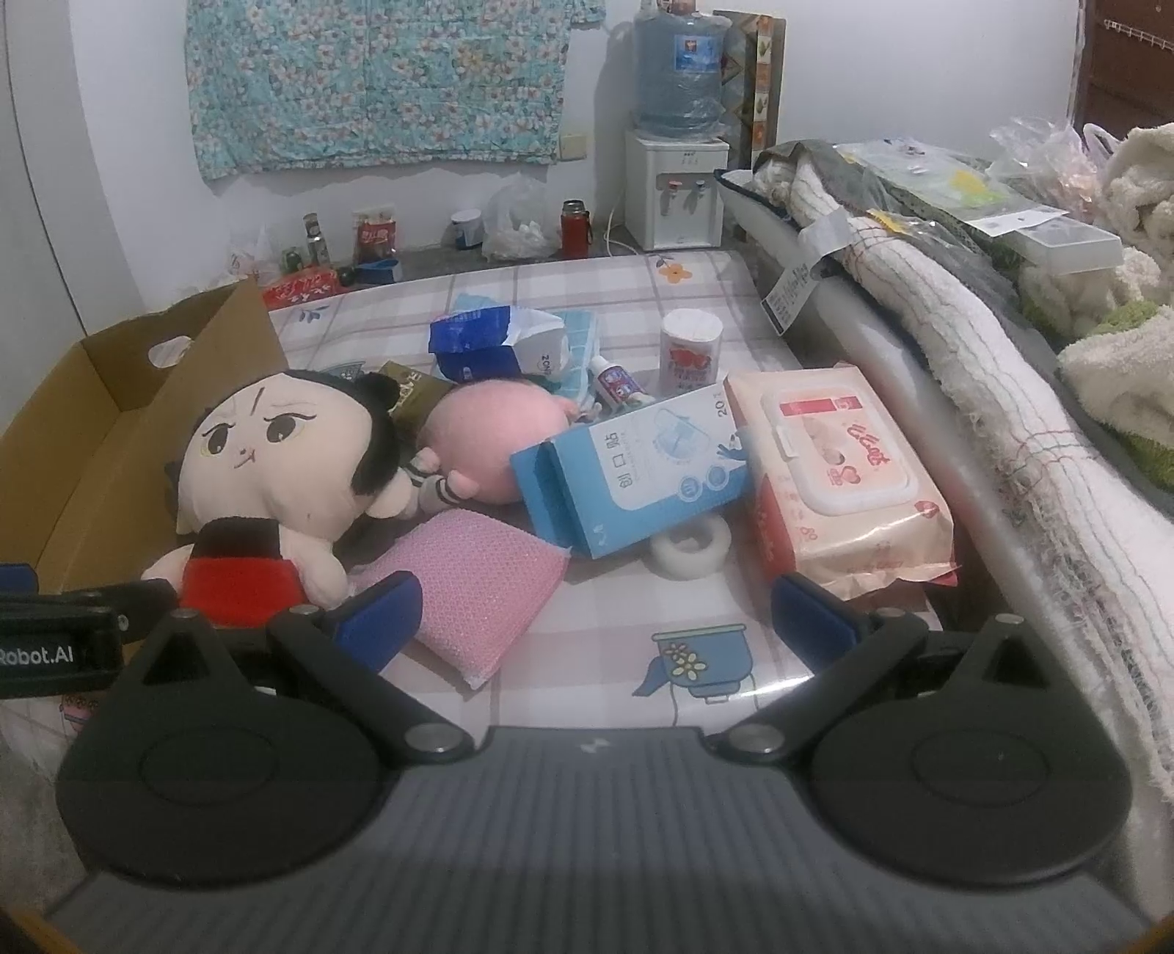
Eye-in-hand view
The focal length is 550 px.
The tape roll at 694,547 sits 34.9 cm from the camera.
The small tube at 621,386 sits 44.1 cm from the camera.
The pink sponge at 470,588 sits 33.2 cm from the camera.
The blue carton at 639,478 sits 34.5 cm from the camera.
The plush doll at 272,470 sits 30.1 cm from the camera.
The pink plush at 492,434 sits 36.0 cm from the camera.
